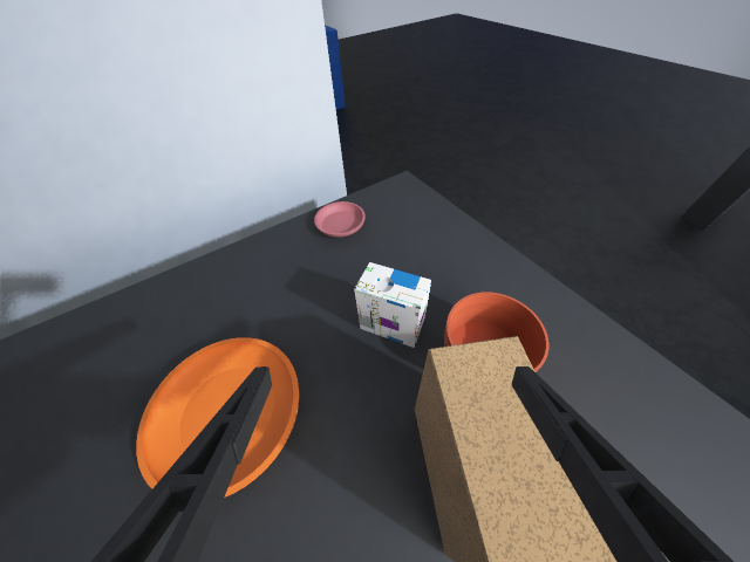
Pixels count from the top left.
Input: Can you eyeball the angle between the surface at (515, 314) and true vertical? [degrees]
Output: 4
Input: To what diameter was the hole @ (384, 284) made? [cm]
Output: 1.7
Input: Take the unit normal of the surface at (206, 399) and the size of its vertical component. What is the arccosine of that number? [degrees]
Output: 0
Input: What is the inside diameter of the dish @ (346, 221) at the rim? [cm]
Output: 6.6
